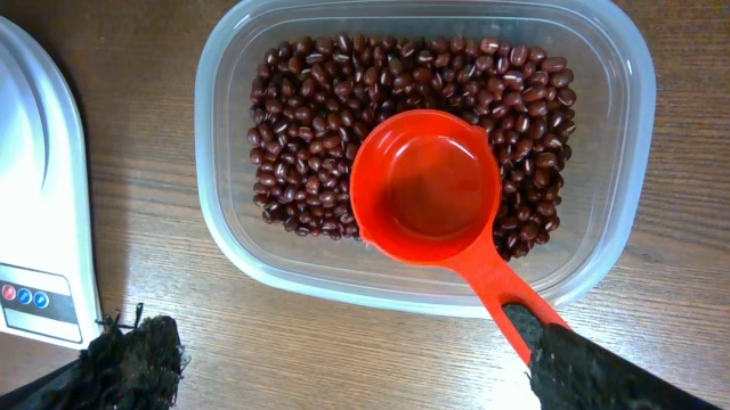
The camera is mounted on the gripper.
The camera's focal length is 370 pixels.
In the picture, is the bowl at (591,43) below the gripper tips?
No
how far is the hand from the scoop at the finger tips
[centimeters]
Approx. 7.9 cm
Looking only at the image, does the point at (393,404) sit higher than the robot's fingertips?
No
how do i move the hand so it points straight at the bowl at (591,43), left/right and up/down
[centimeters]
7.5 cm to the right / 6.9 cm up
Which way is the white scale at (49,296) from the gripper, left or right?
Left
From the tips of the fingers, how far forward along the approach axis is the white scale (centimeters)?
Approx. 12.9 cm
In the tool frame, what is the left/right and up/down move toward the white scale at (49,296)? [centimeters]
21.6 cm to the left / 9.2 cm down
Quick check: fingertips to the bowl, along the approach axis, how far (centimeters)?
Approx. 6.1 cm
